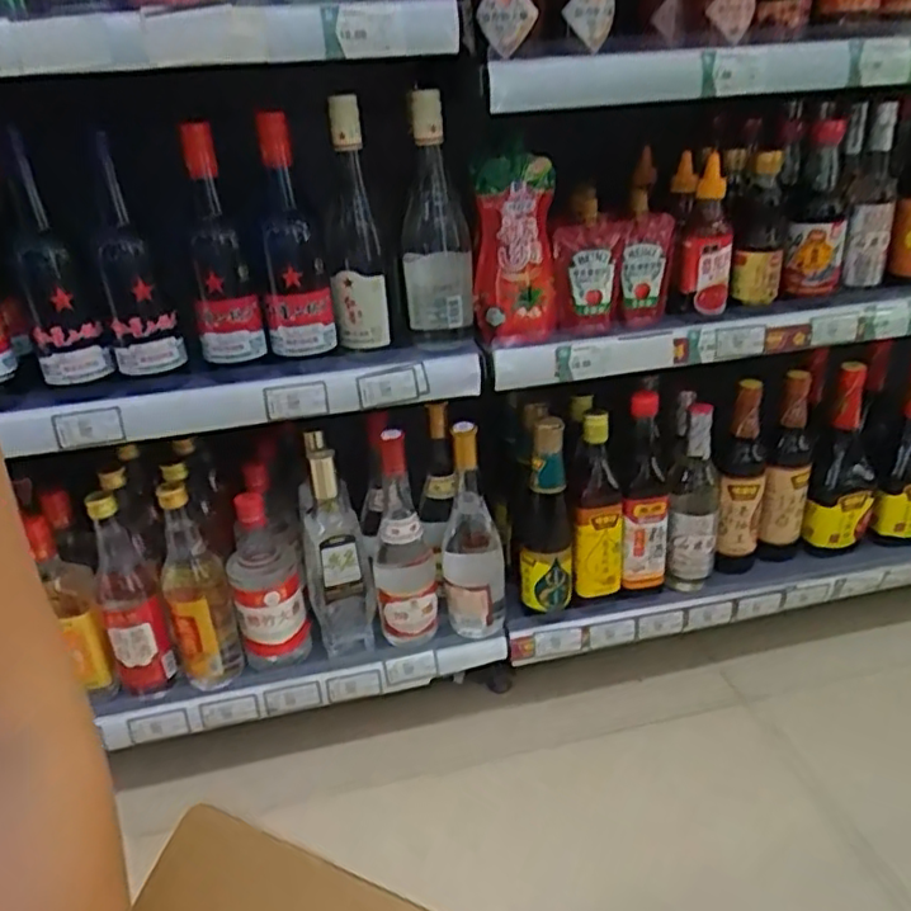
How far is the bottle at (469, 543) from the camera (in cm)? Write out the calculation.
Endpoints: (464, 420), (476, 639)
Real size ≈ 25.3 cm
Size in the image = √((476 − 464)² + (639 − 420)²) = 219 px
Focal length ≈ 760 px
Depth = focal length × real size / size in the image = 760 × 25.3 / 219 = 87.8 cm
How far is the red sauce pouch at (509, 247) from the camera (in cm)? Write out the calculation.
Endpoints: (515, 150), (513, 344)
Real size ≈ 20.4 cm
Size in the image = √((515 − 513)² + (344 − 150)²) = 194 px
Depth = focal length × real size / size in the image = 760 × 20.4 / 194 = 79.9 cm
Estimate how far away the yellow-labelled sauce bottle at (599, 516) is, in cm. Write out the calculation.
Endpoints: (599, 410), (598, 599)
Real size ≈ 22.5 cm
Size in the image = √((599 − 598)² + (599 − 410)²) = 189 px
Depth = focal length × real size / size in the image = 760 × 22.5 / 189 = 90.5 cm
